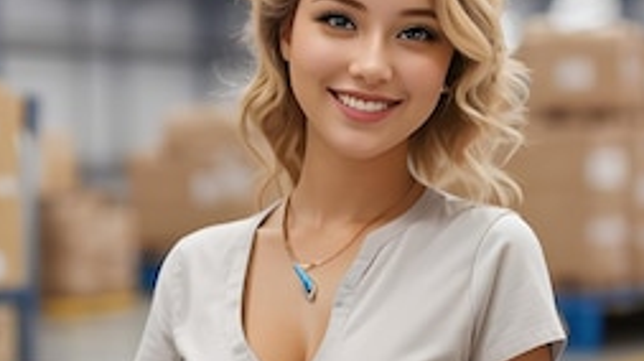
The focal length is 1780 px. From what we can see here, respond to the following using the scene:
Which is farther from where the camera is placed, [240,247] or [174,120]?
[174,120]

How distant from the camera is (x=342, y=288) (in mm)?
2379

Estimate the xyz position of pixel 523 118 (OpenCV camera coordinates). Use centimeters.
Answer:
(28, -9, 250)

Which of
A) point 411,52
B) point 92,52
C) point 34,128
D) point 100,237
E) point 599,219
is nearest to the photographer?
point 411,52

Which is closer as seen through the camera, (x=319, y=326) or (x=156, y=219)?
(x=319, y=326)

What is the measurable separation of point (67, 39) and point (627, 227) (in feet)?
47.8

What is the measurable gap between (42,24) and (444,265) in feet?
77.0

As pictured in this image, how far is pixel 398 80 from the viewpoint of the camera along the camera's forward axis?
7.62ft

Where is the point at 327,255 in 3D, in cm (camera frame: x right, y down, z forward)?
(1, 10, 246)

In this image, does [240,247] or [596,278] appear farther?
[596,278]

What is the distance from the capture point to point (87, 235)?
56.2 ft

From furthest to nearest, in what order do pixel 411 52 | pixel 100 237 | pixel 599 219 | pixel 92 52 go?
pixel 92 52 → pixel 100 237 → pixel 599 219 → pixel 411 52

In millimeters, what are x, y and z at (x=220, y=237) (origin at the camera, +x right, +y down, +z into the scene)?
(-142, 81, 2518)

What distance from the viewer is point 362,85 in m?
2.32

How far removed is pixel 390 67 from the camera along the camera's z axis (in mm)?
2306

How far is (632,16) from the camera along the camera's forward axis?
28489 millimetres

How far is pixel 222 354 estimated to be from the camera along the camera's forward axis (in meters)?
2.38

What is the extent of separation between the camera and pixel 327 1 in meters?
2.34

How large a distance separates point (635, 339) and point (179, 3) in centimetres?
1625

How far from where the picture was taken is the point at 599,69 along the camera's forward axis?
494 inches

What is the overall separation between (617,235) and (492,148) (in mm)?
10124

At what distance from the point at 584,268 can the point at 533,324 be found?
10.1 metres

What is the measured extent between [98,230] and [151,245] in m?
2.91
